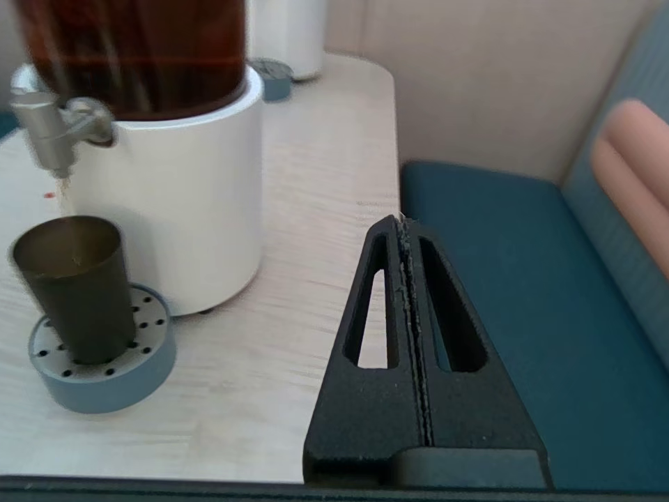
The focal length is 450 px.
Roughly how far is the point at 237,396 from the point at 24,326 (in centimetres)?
24.4

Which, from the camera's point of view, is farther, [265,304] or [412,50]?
[412,50]

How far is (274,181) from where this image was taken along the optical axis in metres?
0.746

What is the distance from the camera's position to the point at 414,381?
7.9 cm

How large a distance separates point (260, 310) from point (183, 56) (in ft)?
0.943

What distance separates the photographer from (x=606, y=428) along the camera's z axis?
80.3 centimetres

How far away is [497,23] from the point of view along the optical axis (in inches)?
47.97

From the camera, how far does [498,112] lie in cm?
138.6

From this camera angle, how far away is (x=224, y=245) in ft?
1.550

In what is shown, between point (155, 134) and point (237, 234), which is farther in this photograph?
point (237, 234)

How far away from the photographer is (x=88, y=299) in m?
0.358

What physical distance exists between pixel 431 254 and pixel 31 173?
0.770 m

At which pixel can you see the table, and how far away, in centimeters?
(301,229), 65.7 centimeters

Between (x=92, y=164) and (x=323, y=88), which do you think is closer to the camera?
(x=92, y=164)

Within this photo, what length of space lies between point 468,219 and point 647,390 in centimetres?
60.1

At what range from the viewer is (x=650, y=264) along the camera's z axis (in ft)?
3.349

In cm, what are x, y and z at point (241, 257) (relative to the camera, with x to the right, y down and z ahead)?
(-10.3, 0.7, 50.9)

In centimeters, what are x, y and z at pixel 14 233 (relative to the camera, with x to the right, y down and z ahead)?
(-40.8, -2.3, 59.5)
